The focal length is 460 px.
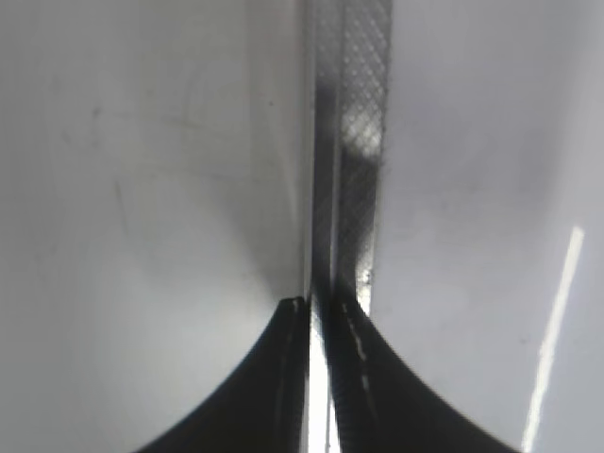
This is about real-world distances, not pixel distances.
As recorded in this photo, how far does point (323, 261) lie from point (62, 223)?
0.189ft

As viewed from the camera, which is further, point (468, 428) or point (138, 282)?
point (138, 282)

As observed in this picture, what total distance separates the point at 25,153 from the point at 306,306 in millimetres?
68

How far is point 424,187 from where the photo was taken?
10.3cm

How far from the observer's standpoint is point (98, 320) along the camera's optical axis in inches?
4.22

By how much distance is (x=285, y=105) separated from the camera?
0.10 m

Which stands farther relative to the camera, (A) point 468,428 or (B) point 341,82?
(B) point 341,82

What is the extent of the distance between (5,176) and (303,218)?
6.2cm

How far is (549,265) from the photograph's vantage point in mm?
108

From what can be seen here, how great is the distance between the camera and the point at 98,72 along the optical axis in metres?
0.09

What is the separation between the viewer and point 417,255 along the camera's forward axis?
0.11 m

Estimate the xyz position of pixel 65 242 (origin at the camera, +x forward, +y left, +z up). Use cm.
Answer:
(10.2, 5.2, -0.6)

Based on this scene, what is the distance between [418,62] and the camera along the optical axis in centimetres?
9.3

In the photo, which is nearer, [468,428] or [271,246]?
[468,428]

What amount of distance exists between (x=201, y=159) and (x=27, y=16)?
0.132 ft

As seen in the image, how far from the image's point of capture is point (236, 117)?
9.7 cm

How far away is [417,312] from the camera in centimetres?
11.3

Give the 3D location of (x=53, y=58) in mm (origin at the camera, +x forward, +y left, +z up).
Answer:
(89, 48, 29)

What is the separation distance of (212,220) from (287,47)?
4.1 cm

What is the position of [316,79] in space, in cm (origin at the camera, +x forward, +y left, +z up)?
(9.4, -0.2, 2.7)

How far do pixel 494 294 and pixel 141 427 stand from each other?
0.09m
